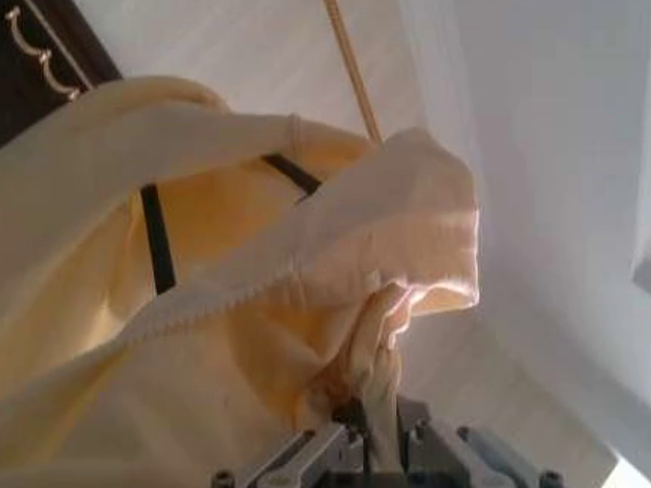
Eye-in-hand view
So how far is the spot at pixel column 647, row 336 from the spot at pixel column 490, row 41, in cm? Roughly 136 cm.
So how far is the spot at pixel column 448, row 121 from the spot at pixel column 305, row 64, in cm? Roughly 91 cm.
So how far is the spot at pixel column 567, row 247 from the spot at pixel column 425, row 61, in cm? Roughly 105 cm.
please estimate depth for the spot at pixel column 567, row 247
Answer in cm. Estimated at 250 cm.
